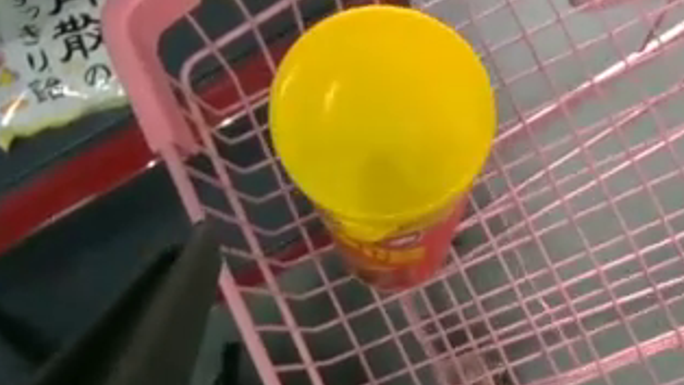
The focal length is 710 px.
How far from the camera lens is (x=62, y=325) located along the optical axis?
3.350 feet

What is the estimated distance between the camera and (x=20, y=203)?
61.2 centimetres

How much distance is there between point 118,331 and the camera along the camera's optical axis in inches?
3.75

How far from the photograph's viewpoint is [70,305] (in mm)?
1014

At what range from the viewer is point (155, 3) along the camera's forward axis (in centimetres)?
35.6

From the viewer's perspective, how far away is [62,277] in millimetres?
1018

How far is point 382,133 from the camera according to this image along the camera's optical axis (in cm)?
21.1

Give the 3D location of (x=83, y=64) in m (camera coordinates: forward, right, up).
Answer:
(0.577, -0.190, 0.094)

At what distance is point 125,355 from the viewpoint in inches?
3.54

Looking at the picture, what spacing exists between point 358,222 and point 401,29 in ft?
0.20

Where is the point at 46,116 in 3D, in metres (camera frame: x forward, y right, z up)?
(0.585, -0.221, 0.056)

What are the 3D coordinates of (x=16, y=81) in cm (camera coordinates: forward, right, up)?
(58.2, -24.0, 8.1)

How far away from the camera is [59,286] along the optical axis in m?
1.02
